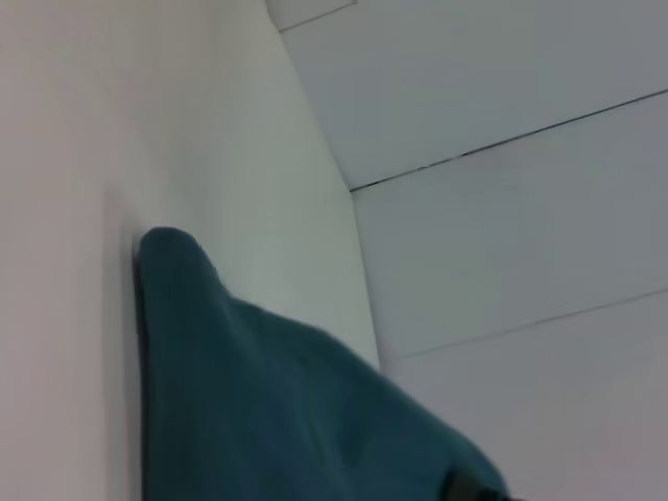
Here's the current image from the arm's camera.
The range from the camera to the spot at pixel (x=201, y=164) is 18.9 in.
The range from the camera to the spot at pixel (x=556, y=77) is 40.9 in.
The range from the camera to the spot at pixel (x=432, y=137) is 44.0 in.
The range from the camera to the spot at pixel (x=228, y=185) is 20.6 in.
